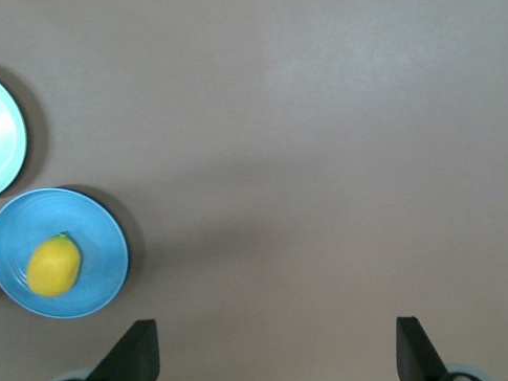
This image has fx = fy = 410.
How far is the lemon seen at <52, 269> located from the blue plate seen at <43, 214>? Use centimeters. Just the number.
9.2
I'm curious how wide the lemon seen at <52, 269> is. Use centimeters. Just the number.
6.3
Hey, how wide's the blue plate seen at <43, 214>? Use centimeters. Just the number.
19.8
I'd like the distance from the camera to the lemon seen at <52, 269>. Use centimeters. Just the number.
53.8
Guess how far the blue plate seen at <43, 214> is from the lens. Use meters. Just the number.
0.581
